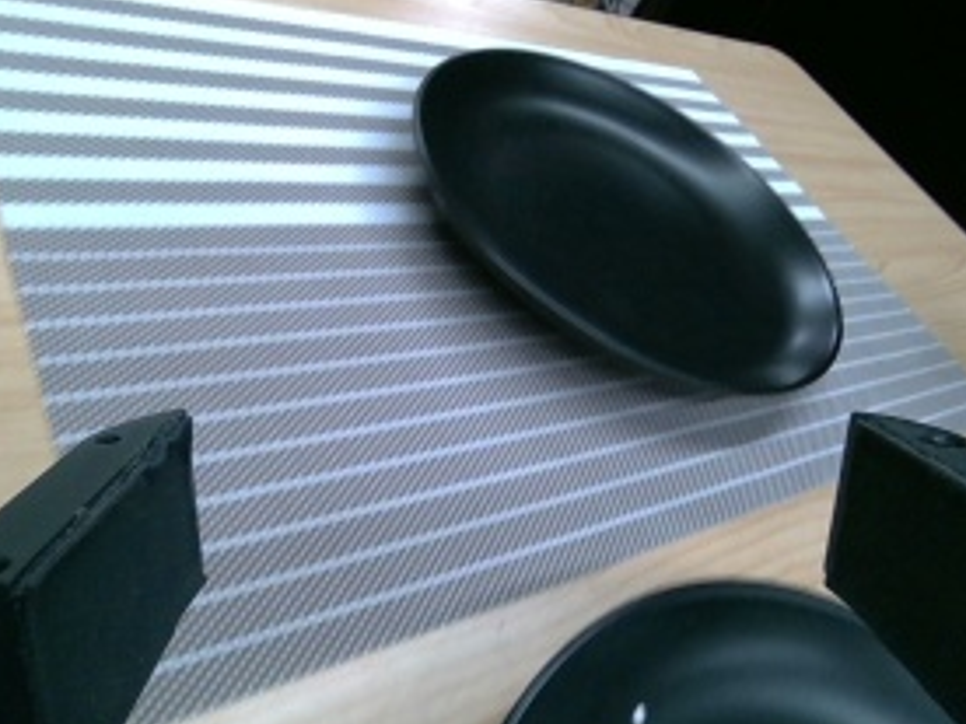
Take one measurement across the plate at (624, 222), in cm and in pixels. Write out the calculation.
Actual span: about 20.6 cm
Edges: (420, 86), (830, 359)
Apparent span = sqrt((830 - 420)^2 + (359 - 86)^2) = 493 px
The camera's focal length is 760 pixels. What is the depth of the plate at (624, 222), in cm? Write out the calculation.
Distance = focal length * actual span / apparent span = 760 * 20.6 / 493 = 31.8 cm
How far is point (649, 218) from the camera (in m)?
0.361
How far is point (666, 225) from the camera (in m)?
0.365
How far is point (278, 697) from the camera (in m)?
0.177
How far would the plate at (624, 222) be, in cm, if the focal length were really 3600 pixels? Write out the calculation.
Distance = focal length * actual span / apparent span = 3600 * 20.6 / 493 = 150.4 cm
